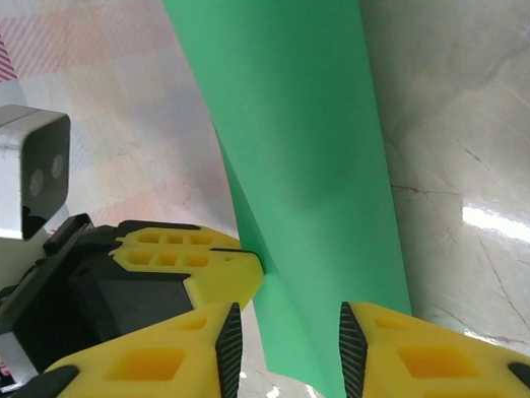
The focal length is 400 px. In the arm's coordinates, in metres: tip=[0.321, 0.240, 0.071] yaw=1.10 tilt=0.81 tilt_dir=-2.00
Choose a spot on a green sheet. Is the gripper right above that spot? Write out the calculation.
Green sheet: at (260, 0)
Going straight down, the gripper lands at: (425, 217)
Gap right in the image ≈ -0.027 m
Gap up in the image ≈ 0.067 m
Image right, in the arm's axes = (cos(yaw), sin(yaw)) = (cos(1.10), sin(1.10)) = (0.454, 0.891)
Image up, in the arm's axes = (-sin(yaw), cos(yaw)) = (-0.891, 0.454)
Move = gap right × image right + gap up × image up = -0.027 × (0.454, 0.891) + 0.067 × (-0.891, 0.454) = (-0.072, 0.006) m
New position = tip + move = (0.321, 0.240) + (-0.072, 0.006) = (0.249, 0.246) m
Distance to move = √((-0.072)² + 0.006²) = 0.072 m
Lined up (within 0.02 m)? 0.072 ≥ 0.02, so no
